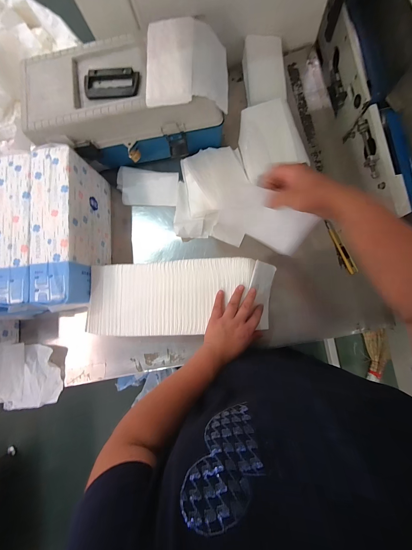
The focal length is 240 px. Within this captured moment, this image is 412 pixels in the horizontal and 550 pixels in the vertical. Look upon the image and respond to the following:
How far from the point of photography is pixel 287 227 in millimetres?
378

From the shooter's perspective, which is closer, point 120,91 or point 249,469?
point 249,469

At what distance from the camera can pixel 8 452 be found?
4.573 feet

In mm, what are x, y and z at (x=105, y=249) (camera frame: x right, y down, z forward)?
(-250, -63, 590)

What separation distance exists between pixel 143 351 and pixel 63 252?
285 millimetres

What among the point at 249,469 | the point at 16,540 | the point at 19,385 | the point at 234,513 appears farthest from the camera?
the point at 16,540

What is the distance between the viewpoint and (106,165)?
60.8 cm

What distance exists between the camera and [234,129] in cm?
61.1

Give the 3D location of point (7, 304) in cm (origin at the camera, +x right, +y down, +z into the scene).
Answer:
(-39.6, 5.9, 47.5)

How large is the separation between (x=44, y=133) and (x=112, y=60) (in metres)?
0.20

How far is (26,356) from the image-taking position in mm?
602

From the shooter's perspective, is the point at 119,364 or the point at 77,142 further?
the point at 119,364

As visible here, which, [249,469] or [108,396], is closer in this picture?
[249,469]

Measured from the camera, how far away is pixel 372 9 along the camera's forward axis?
0.54 m

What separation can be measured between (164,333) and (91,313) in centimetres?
16.7

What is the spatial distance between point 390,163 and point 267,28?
0.41 metres

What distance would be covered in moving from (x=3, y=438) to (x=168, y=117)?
6.426 feet

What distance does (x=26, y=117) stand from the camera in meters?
0.48

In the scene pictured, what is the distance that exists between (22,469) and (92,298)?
162.7 centimetres

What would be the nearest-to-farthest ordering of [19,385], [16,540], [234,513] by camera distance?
[234,513], [19,385], [16,540]

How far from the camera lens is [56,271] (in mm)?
465

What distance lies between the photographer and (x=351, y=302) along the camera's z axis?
0.54m

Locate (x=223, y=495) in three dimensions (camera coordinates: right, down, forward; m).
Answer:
(0.015, 0.187, 0.200)
